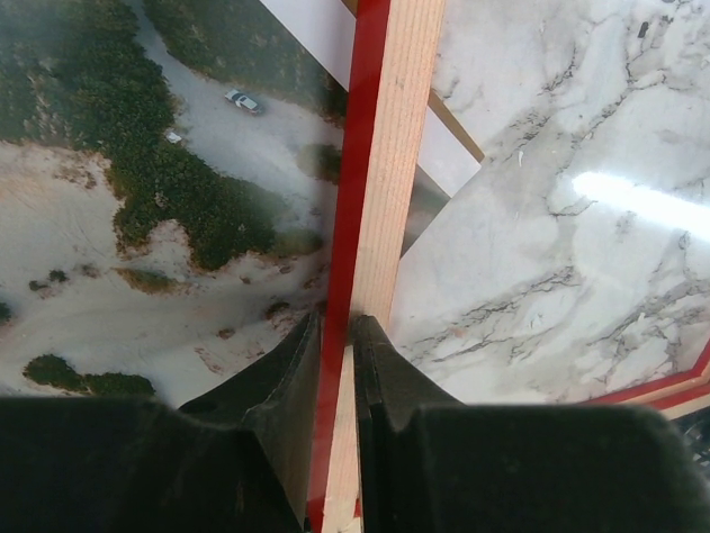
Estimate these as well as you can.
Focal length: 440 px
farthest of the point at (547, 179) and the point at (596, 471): the point at (547, 179)
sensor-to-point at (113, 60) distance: 4.1 inches
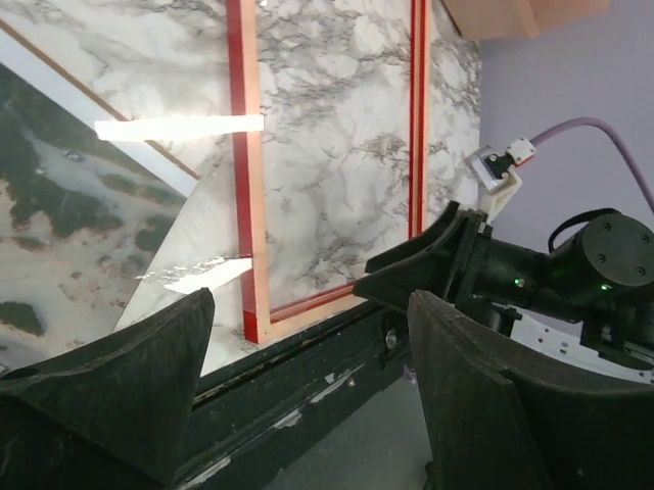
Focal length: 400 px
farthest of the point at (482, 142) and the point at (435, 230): the point at (482, 142)
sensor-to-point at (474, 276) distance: 13.4 inches
